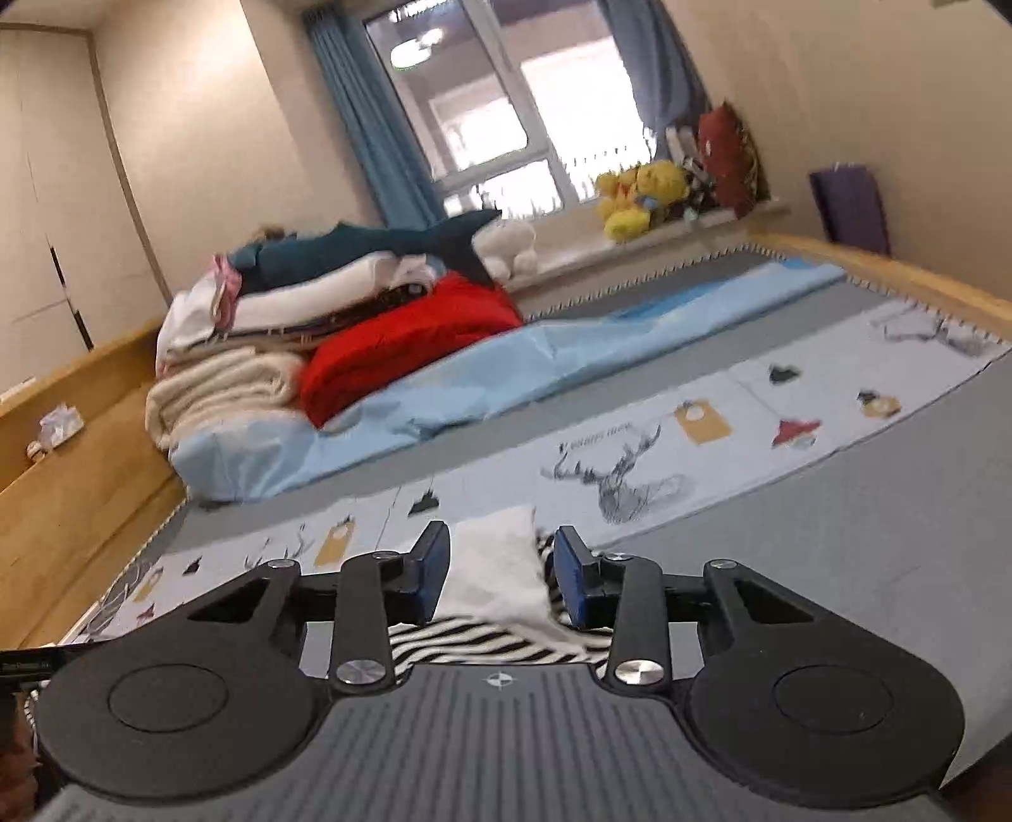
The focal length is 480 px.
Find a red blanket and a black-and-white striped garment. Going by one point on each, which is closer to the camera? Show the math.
Red blanket: pixel (360, 361), depth ≈ 105.2 cm
Black-and-white striped garment: pixel (458, 640), depth ≈ 38.9 cm
Compare the depths: 38.9 < 105.2
Closer to the camera: black-and-white striped garment
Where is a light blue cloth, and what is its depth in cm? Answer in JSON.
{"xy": [254, 460], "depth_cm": 109.5}
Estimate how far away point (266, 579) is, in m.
0.081
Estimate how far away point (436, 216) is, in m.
1.990
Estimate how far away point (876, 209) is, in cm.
94.8
